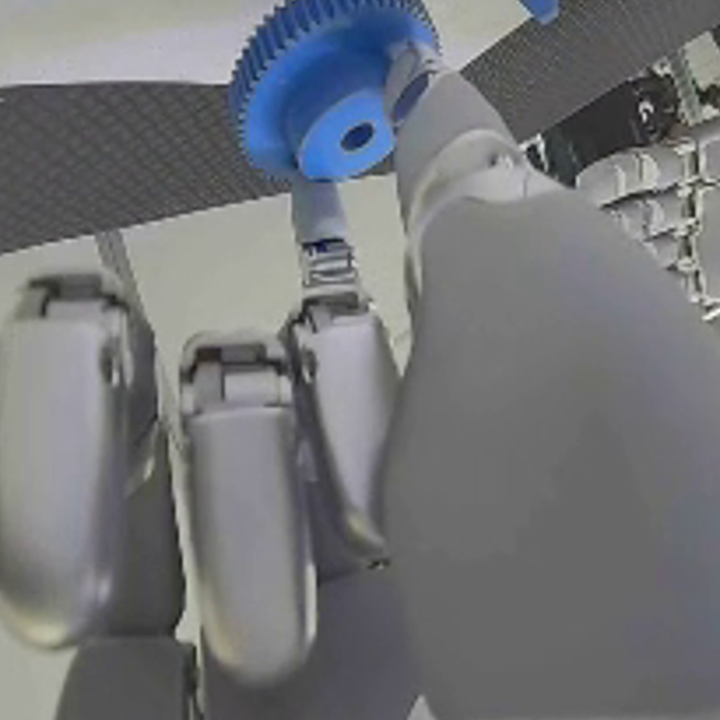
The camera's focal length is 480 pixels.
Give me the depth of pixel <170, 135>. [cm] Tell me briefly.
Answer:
The camera depth at pixel <170, 135> is 22.9 cm.
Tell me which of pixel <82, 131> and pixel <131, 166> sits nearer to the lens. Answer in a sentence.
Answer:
Comparing pixel <82, 131> and pixel <131, 166>, the smaller distance from the camera belongs to pixel <82, 131>.
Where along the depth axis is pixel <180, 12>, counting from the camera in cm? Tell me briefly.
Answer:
Pixel <180, 12> has a depth from the camera of 14.1 cm.
